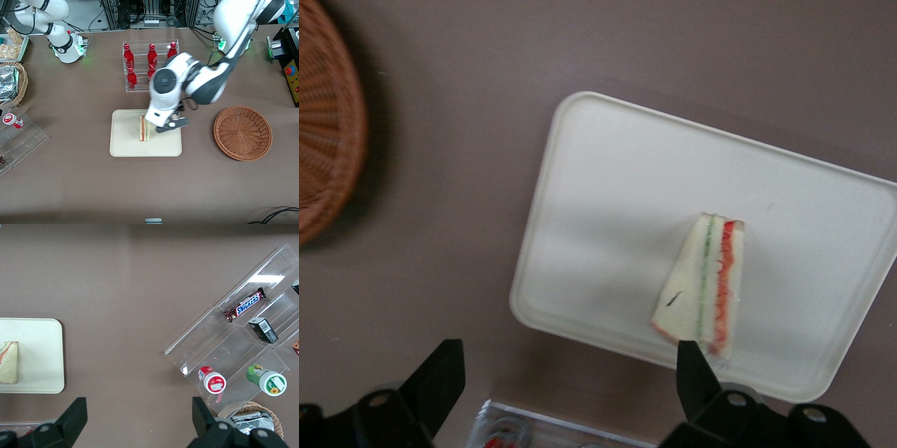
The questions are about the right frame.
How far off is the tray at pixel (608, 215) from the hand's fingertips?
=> About 0.241 metres.
